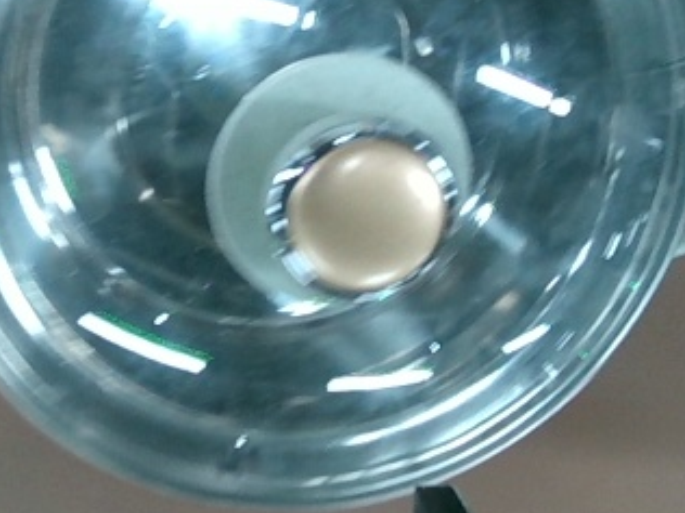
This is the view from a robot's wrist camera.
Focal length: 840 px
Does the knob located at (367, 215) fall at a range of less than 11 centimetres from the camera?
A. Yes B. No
B
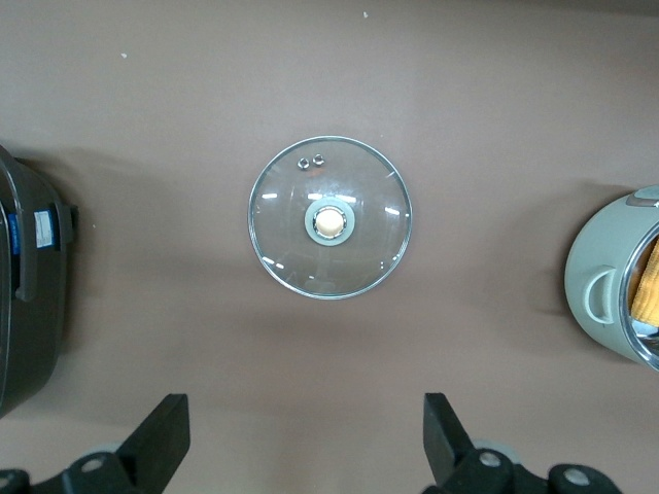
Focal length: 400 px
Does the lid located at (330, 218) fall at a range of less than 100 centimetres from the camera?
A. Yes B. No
A
